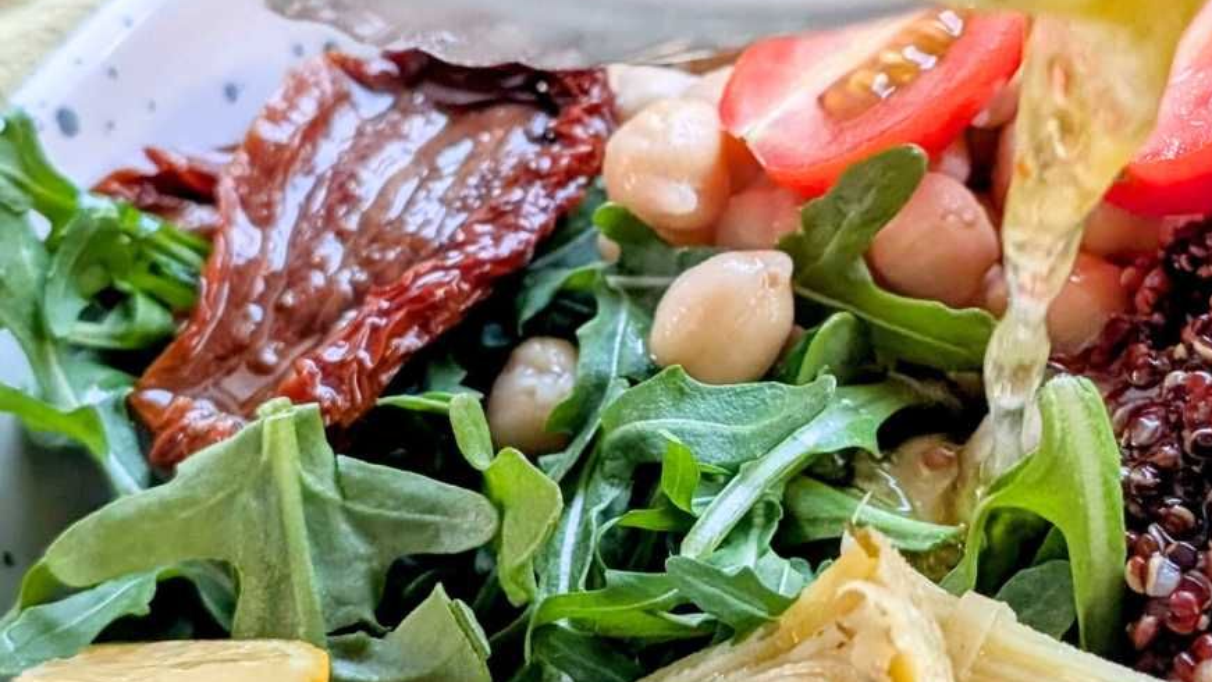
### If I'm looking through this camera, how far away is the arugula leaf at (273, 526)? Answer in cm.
That's 21.2cm.

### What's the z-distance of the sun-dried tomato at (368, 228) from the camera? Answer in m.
The depth is 0.236m.

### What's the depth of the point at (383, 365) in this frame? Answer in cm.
22.8cm, roughly.

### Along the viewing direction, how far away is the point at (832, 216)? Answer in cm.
Its depth is about 22.9cm.

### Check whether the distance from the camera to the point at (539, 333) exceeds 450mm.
No.

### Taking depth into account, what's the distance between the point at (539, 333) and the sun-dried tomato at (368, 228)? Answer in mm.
I get 15mm.

